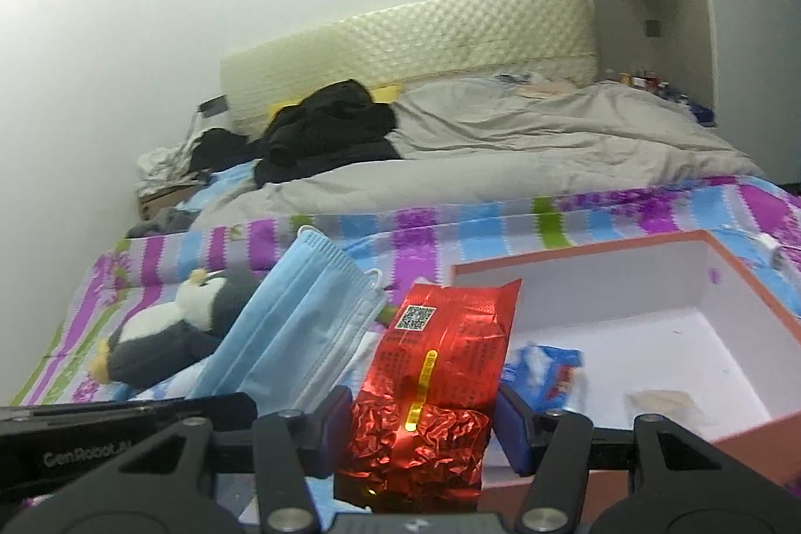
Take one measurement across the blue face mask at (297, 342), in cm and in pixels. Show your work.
Physical size ≈ 6.1 cm
Opposite edges: (244, 307), (341, 372)
Apparent size = √((341 - 244)² + (372 - 307)²) = 117 px
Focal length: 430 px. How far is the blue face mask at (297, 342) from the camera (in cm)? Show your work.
Distance = focal length · physical size / apparent size = 430 · 6.1 / 117 = 22.4 cm
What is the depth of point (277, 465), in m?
0.07
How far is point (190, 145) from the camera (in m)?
1.80
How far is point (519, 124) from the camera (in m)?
1.05
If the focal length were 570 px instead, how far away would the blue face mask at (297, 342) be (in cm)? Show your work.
Distance = focal length · physical size / apparent size = 570 · 6.1 / 117 = 29.7 cm
